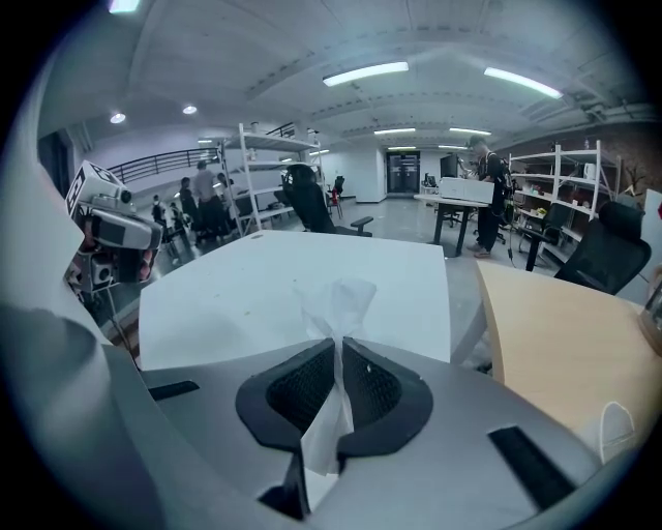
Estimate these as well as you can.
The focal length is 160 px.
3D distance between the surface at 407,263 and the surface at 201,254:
311 cm
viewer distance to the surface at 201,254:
217 cm
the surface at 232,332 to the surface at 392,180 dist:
676 cm
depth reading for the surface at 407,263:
34 cm
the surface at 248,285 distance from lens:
32 cm
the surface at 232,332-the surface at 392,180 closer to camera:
the surface at 232,332
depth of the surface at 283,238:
58 cm
